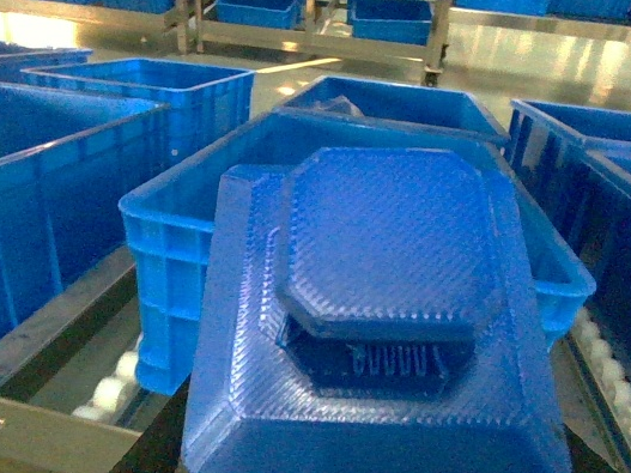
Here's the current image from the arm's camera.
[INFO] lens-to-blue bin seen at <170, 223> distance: 32.1 centimetres
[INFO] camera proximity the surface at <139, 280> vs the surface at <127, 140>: the surface at <139, 280>
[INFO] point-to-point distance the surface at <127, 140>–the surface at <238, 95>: 52.4 centimetres
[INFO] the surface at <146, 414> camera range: 41.0 centimetres
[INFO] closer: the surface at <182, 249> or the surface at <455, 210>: the surface at <455, 210>
